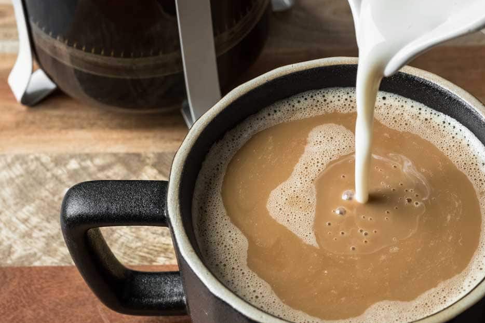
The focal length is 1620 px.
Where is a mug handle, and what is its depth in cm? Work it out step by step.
Location: (100, 256)
Edge pixels: (90, 181), (151, 314)
Apparent size = √((151 − 90)² + (314 − 181)²) = 146 px
Actual size ≈ 4.0 cm
Distance = focal length × actual size / apparent size = 1620 × 4.0 / 146 = 44.4 cm
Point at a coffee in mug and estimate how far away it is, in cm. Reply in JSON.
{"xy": [338, 237], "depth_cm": 43.7}
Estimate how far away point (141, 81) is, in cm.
51.5
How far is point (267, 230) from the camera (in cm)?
44.0
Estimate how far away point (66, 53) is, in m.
0.516
